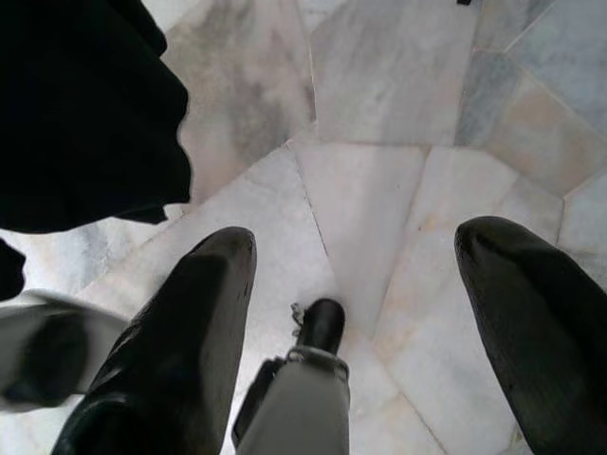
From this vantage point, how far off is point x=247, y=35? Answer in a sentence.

It's about 0.701 m away.

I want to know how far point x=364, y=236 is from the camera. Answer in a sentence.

The camera is 0.662 m from point x=364, y=236.

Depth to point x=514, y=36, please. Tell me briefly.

Around 0.646 m.

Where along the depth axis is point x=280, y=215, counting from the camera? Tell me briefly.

Close to 0.682 m.

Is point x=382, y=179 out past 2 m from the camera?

no

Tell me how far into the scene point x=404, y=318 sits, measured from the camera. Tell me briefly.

Maybe 0.648 m.

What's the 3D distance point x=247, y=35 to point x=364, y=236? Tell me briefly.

Straight line: 0.423 m.

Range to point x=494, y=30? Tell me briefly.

Roughly 0.650 m from the viewpoint.

